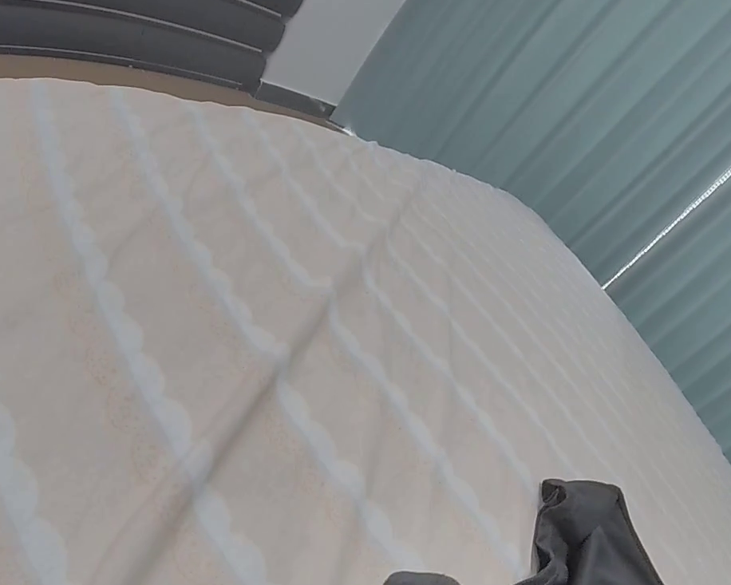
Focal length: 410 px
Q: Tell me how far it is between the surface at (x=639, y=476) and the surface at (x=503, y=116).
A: 161 centimetres
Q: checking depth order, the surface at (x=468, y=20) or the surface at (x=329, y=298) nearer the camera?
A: The surface at (x=329, y=298)
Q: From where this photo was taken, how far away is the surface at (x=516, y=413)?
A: 36 centimetres
